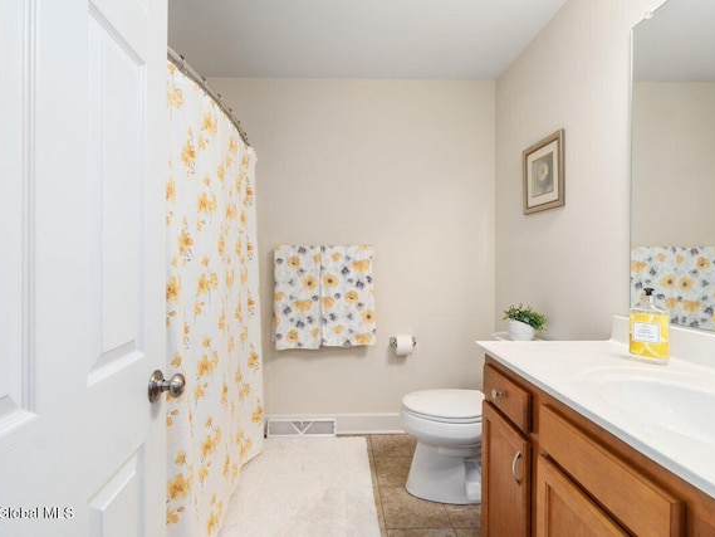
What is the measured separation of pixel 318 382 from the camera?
249 cm

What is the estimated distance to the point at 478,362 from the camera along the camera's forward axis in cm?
253

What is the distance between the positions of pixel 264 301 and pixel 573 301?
179cm

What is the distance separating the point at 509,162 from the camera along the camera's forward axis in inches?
91.5

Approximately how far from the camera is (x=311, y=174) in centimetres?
246

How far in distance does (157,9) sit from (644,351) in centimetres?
160

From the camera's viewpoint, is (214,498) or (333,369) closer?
(214,498)

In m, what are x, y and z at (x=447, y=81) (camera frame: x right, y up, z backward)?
(0.60, 1.25, -2.49)

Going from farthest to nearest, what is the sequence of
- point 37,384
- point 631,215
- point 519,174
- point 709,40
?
point 519,174
point 631,215
point 709,40
point 37,384

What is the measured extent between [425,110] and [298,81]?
2.83ft

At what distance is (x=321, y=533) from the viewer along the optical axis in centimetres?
157

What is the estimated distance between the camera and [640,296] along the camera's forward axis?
1316 mm

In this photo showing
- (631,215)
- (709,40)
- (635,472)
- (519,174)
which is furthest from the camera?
(519,174)

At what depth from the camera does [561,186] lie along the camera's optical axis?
1763 mm

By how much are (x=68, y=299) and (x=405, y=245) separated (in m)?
2.14

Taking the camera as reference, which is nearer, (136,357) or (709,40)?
(136,357)

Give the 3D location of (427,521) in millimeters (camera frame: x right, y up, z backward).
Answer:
(311, -1127, -1660)

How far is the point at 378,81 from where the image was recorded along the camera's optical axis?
2.46m

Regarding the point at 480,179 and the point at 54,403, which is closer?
the point at 54,403

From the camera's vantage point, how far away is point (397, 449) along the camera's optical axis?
228cm

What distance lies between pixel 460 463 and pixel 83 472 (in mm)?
1701

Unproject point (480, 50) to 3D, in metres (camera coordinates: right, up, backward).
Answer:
(0.70, 1.25, -2.15)

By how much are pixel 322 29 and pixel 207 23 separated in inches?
22.6
